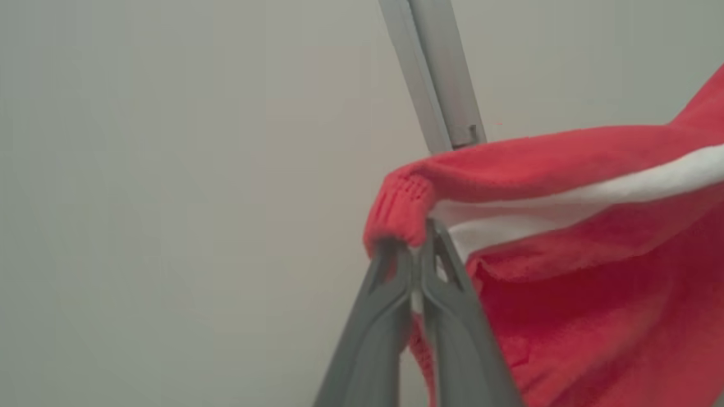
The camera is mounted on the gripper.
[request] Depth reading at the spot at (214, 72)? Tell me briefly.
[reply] It's 32.8 cm away.
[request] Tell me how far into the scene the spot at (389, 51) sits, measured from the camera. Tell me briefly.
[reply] Its depth is about 38.5 cm.
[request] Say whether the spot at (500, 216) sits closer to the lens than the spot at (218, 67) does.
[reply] Yes
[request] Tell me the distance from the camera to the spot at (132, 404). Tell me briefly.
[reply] Roughly 33.4 cm from the viewpoint.
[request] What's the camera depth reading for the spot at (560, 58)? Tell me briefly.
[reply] Maybe 45.7 cm.
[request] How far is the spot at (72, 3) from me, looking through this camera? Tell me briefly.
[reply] Approximately 29.1 cm.
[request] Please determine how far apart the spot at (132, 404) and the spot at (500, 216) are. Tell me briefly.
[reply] 34.2 cm
